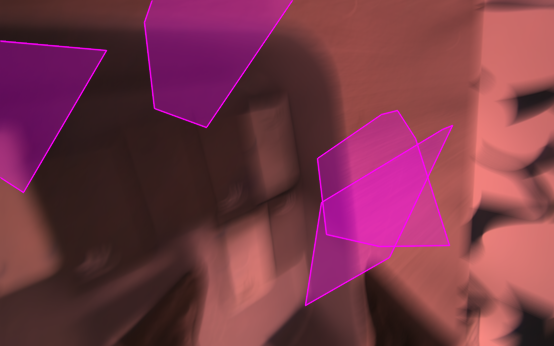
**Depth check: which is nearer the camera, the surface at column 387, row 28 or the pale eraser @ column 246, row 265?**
the pale eraser @ column 246, row 265

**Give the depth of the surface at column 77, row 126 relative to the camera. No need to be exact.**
7 centimetres

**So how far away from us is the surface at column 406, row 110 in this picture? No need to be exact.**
21 centimetres

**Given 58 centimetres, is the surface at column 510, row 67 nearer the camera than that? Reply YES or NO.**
YES

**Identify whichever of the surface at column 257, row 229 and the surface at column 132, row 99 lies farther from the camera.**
the surface at column 257, row 229

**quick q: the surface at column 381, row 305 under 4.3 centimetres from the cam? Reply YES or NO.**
NO

